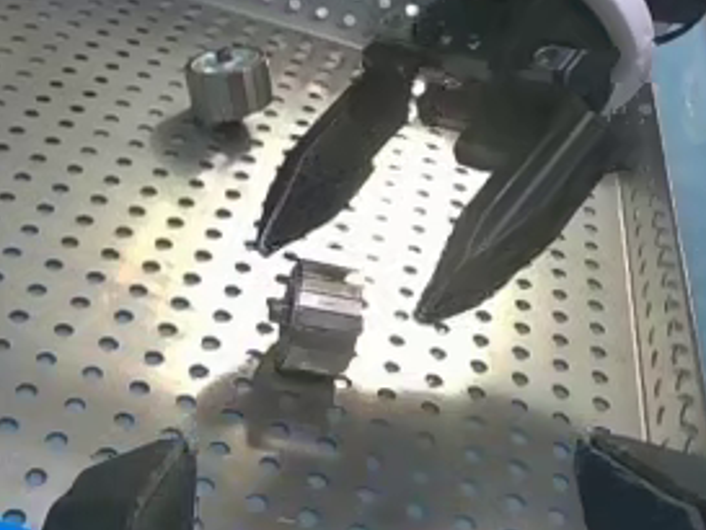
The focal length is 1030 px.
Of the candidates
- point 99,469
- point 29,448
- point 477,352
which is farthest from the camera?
point 477,352

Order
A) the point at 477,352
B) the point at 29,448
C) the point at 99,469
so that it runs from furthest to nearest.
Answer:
the point at 477,352, the point at 29,448, the point at 99,469

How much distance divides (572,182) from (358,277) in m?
0.080

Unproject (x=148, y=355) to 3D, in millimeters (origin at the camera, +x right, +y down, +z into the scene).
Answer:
(-65, 29, 321)

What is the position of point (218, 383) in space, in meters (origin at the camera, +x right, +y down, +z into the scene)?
(-0.042, 0.038, 0.317)

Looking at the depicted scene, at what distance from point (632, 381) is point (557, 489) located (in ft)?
0.230

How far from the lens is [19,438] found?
0.278m

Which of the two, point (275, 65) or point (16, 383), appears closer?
point (16, 383)

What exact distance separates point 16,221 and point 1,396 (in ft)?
0.288

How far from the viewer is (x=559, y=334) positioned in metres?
0.383

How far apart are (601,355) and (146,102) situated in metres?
0.217

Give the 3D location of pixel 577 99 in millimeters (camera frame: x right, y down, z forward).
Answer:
(60, -44, 289)

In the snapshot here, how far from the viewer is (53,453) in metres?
0.277

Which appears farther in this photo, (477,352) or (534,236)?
(477,352)

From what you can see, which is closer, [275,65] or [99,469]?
[99,469]

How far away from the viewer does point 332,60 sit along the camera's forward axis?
0.523 meters

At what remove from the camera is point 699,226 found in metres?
0.478

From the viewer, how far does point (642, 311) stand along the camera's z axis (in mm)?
398

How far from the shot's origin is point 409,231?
0.417 metres

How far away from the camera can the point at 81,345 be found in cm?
31.5

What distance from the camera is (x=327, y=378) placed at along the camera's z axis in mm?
332

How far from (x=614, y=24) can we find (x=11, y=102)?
24.5 cm

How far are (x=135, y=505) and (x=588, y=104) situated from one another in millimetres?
230
